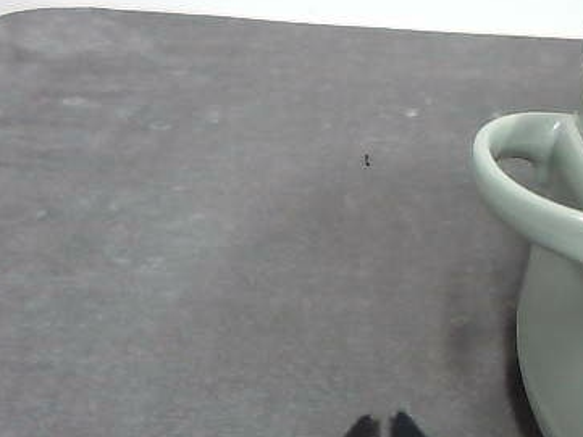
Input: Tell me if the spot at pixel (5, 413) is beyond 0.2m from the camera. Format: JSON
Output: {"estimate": true}
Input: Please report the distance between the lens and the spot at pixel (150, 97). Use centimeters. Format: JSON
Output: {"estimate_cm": 57.8}
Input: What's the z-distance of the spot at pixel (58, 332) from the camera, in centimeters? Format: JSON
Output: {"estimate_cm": 34.1}
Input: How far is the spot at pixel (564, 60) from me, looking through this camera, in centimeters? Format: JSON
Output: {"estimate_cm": 65.9}
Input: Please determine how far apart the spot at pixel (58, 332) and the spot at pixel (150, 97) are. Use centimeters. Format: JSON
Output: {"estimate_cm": 27.6}
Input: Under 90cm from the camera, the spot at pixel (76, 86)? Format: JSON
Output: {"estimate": true}
